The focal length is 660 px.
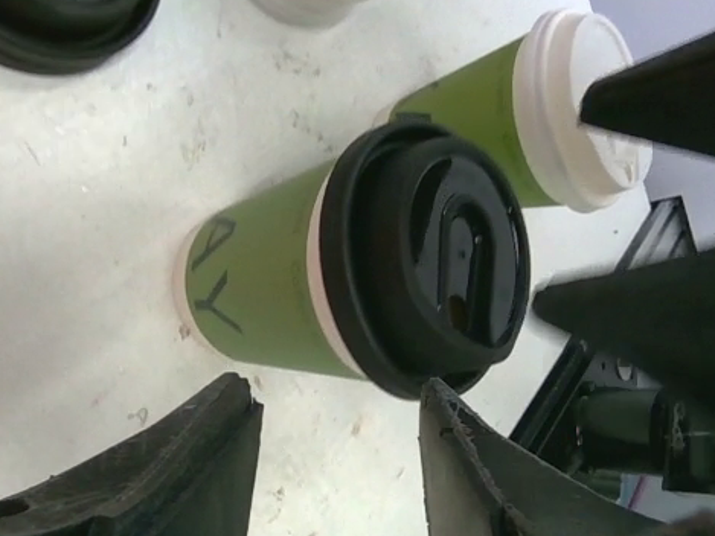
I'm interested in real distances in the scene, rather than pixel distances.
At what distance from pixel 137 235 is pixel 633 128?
0.588ft

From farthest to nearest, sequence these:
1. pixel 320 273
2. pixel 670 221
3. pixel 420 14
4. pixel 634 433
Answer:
pixel 670 221 → pixel 634 433 → pixel 420 14 → pixel 320 273

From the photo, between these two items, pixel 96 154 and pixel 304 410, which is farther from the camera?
pixel 304 410

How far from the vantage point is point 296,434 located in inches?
11.88

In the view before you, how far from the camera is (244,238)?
226 mm

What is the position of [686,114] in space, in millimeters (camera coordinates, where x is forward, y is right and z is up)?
(194, 95, 44)

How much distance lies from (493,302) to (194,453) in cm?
12.9

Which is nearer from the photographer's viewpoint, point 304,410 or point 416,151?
point 416,151

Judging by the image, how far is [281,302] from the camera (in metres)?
0.203

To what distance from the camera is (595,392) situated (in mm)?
475

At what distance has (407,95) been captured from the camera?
384mm

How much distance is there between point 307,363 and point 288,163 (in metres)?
0.130

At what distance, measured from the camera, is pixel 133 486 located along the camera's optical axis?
81 mm

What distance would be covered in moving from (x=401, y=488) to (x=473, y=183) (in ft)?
0.674

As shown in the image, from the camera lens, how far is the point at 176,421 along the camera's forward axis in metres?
0.110

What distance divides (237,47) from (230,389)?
211mm

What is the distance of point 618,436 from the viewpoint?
443 mm

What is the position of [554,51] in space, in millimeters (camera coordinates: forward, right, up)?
(273, 80, 88)

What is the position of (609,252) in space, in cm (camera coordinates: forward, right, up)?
(56.0, 21.3, 1.3)

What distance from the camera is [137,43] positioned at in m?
0.265

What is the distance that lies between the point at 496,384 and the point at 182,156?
0.823 ft

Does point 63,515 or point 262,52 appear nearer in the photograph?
point 63,515

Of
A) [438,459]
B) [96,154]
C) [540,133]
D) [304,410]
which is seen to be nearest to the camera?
[438,459]
